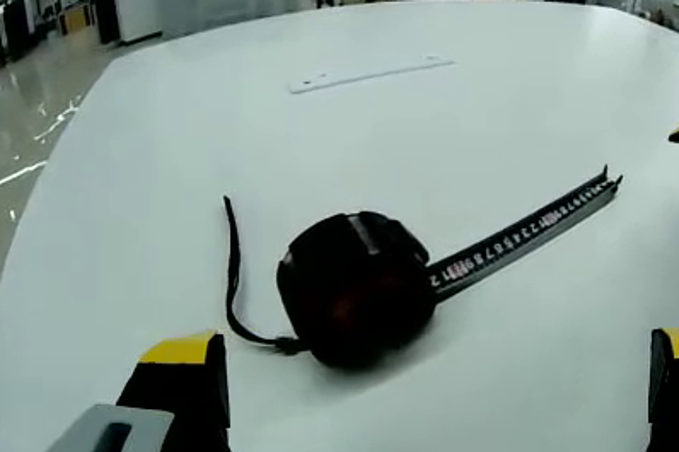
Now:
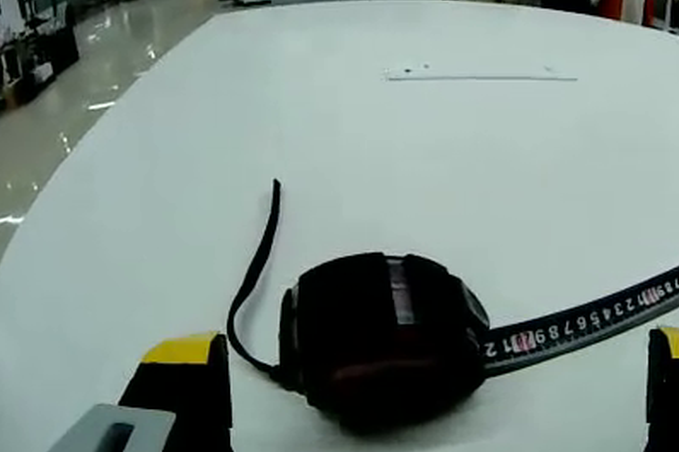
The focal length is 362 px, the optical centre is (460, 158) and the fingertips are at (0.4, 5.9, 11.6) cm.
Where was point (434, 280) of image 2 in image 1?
[382, 224]
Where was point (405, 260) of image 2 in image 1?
[359, 215]
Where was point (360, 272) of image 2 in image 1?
[333, 228]
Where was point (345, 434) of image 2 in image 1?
[339, 378]
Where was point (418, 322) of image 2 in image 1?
[382, 252]
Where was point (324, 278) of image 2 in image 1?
[309, 240]
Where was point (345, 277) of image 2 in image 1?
[324, 234]
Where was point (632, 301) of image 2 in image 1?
[535, 224]
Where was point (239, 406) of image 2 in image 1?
[236, 399]
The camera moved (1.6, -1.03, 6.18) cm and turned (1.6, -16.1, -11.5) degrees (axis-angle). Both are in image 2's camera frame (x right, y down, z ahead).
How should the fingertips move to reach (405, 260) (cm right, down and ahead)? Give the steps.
Match in image 1: (359, 215)
Lens distortion: small
With the camera's turn undone = (359, 215) rotated by (-1.6, 16.1, 11.5) degrees = (453, 212)
Parallax in x = 453 - 405 = 48 px
Pixels from centre = 453 - 460 = -7 px
Depth = (focal length * move right - pixels from centre * move ahead) / parallax = (362 * 1.6 - (-7) * 6.18) / 48 = (579.2 - (-43.26)) / 48 = 622.46 / 48 = 13.0 cm
Right of the camera ~ -2.1 cm
Down from the camera ~ 3.8 cm
Offset = (right, down, depth) - fingertips = (-2.1, 3.8, 13.0) - (0.4, 5.9, 11.6) = (-2.5, -2.1, 1.4) cm
Between the fingers? no
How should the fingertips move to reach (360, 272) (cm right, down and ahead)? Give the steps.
Match in image 1: (333, 228)
Lens distortion: small
With the camera's turn undone = (333, 228) rotated by (-1.6, 16.1, 11.5) degrees = (427, 219)
Parallax in x = 427 - 360 = 67 px
Pixels from centre = 427 - 460 = -33 px
Depth = (focal length * move right - pixels from centre * move ahead) / parallax = (362 * 1.6 - (-33) * 6.18) / 67 = (579.2 - (-203.94)) / 67 = 783.14 / 67 = 11.7 cm
Right of the camera ~ -3.4 cm
Down from the camera ~ 3.9 cm
Offset = (right, down, depth) - fingertips = (-3.4, 3.9, 11.7) - (0.4, 5.9, 11.6) = (-3.8, -2.0, 0.1) cm
Between the fingers? no
